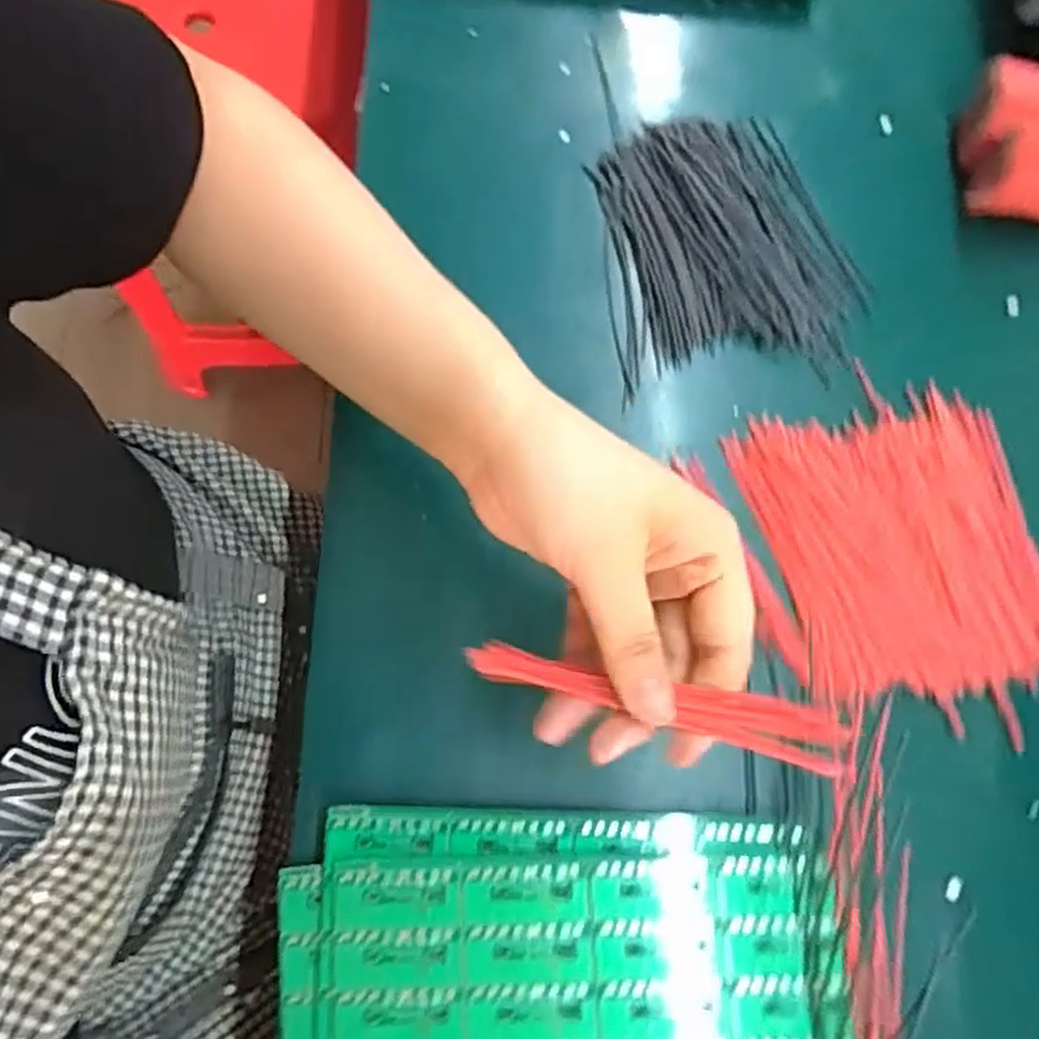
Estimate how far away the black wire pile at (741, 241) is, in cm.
38.5
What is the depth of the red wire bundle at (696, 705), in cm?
25.0
